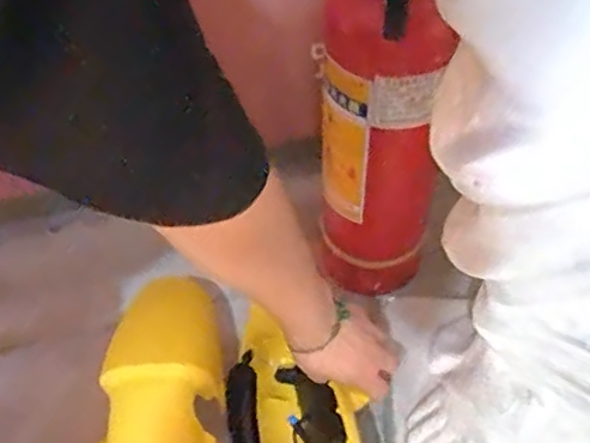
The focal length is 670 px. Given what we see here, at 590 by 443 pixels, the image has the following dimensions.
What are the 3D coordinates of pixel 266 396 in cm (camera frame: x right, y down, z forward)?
(-3.2, 19.5, 74.4)

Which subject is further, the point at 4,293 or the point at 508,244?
the point at 4,293

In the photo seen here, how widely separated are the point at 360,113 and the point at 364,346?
8.35 inches

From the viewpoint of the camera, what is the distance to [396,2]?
56.9 centimetres

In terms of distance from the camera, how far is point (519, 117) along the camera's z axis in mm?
351

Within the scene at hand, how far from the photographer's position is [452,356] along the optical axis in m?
0.677

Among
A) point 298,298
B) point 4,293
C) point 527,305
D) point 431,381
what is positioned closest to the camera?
point 298,298

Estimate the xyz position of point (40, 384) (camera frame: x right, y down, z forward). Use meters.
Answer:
(-0.297, 0.190, 0.770)

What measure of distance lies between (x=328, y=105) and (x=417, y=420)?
0.316 m

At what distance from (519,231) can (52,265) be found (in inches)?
24.92

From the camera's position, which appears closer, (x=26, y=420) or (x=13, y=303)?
(x=26, y=420)

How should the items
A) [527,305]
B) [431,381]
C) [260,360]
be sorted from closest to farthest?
[527,305]
[431,381]
[260,360]

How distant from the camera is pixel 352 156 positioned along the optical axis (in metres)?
0.665

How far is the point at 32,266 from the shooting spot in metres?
0.870

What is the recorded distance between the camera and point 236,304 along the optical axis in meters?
0.844

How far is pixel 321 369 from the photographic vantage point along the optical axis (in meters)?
0.563

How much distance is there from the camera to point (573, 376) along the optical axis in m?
0.552

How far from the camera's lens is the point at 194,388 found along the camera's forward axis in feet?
2.097

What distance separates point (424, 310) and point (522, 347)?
16.3cm

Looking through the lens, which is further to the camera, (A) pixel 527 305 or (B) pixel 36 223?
(B) pixel 36 223

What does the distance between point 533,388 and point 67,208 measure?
23.33 inches

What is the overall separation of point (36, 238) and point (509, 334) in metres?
0.599

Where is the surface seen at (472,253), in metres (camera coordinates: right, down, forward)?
(0.132, 0.023, 0.504)
